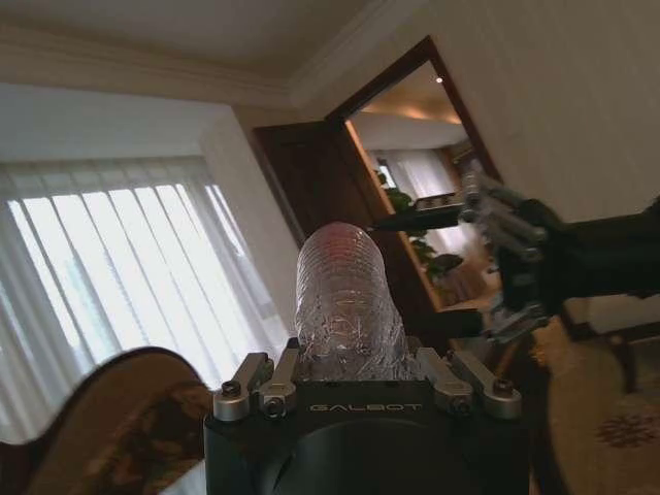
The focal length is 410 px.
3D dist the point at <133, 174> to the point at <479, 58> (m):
2.07
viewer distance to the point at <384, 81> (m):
2.45
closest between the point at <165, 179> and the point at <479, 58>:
point at <479, 58>
